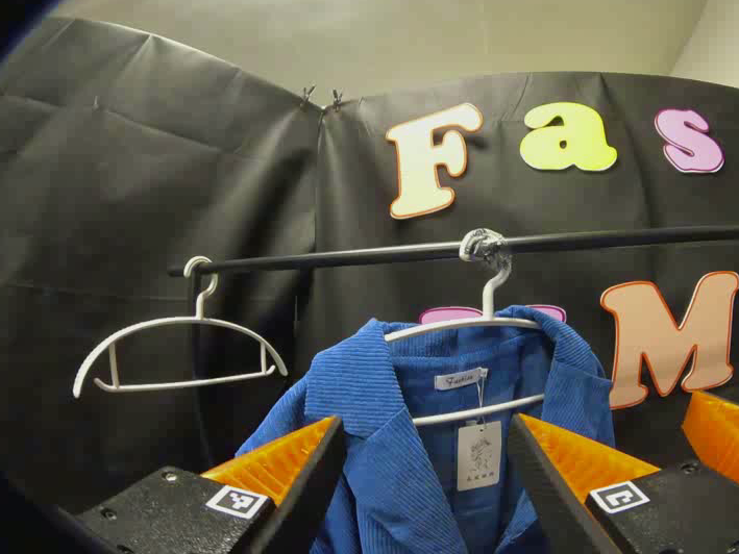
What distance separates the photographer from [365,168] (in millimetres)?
941

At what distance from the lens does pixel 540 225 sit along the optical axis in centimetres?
65.5

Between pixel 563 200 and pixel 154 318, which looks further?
pixel 563 200

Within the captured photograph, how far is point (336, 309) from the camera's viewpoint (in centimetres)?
86.2

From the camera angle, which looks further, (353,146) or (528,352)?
(353,146)

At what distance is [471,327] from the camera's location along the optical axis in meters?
0.272

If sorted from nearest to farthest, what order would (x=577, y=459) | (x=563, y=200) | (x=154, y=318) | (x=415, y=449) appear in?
(x=577, y=459)
(x=415, y=449)
(x=154, y=318)
(x=563, y=200)

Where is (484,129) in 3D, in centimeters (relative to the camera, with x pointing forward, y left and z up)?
(76.4, -29.1, 44.6)

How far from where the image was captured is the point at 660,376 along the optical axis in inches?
17.81

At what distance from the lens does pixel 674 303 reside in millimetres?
468

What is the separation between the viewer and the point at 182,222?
609 millimetres

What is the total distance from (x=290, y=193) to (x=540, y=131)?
2.317 ft

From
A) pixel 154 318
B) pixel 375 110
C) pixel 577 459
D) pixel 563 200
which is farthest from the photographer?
pixel 375 110

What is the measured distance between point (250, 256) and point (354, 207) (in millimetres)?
340

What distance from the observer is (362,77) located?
1.148 m

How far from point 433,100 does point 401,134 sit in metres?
0.174

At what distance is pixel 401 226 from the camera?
32.76 inches

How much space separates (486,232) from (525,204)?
48.6cm

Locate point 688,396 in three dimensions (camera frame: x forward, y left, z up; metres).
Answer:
(0.410, -0.645, -0.303)

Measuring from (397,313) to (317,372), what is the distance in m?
0.591

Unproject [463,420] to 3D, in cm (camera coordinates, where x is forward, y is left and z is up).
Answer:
(25.5, -7.6, -14.2)

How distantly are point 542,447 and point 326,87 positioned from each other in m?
1.464

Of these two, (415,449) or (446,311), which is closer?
(415,449)
